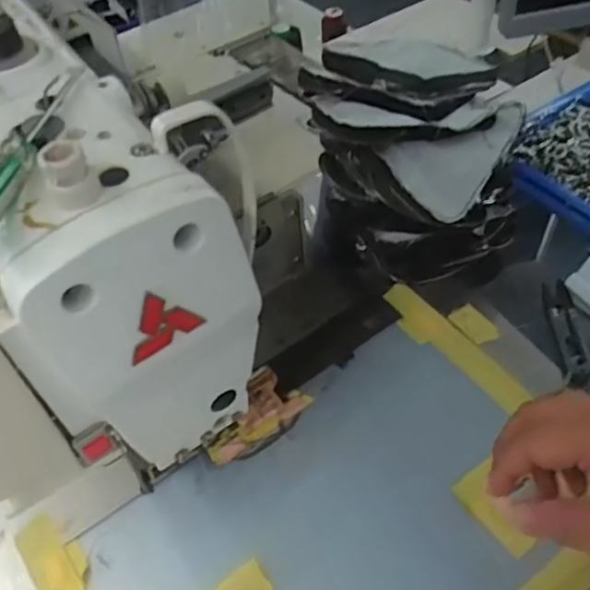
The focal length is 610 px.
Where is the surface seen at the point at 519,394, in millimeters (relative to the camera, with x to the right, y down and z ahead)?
(171, 75, 467)

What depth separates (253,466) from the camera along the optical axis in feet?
1.464

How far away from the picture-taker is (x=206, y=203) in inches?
9.94

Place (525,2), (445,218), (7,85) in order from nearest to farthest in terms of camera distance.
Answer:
1. (7,85)
2. (445,218)
3. (525,2)

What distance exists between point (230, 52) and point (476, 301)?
20.28 inches

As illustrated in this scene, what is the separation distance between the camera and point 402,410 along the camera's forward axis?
0.456 m

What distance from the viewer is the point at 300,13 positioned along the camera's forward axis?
1035 millimetres

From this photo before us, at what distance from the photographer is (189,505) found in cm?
43.1

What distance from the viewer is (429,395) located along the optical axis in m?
0.466

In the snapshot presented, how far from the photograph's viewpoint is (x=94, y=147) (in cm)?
26.9

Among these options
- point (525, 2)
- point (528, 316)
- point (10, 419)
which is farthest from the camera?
point (525, 2)

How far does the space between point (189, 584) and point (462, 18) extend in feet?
2.487

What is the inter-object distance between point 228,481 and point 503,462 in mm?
195

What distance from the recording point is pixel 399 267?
52.9 centimetres

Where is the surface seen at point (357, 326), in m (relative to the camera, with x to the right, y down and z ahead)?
(0.052, 0.027, 0.514)

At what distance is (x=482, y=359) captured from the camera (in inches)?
19.06

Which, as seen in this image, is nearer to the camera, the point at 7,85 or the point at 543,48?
the point at 7,85

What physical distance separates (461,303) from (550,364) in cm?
8.9

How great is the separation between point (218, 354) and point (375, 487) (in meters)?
0.166

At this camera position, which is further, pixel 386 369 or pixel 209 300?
pixel 386 369

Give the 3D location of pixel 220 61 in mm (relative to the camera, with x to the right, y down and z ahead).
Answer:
(-99, -312, 818)

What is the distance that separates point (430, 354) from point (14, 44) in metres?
0.358

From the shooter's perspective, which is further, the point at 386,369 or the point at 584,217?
the point at 584,217
